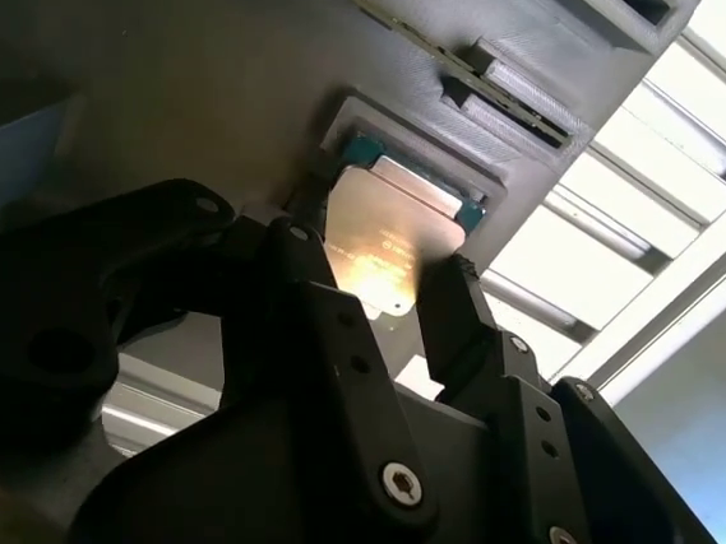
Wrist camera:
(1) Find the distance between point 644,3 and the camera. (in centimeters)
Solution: Depth: 12.0 cm.
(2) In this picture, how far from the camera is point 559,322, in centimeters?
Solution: 20.6 cm, roughly.
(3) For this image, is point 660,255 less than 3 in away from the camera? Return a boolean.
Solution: False
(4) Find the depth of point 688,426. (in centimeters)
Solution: 25.9 cm or so.
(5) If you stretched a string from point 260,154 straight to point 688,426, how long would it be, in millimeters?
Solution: Looks like 253 mm.
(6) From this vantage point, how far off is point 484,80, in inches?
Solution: 5.0 in, roughly.
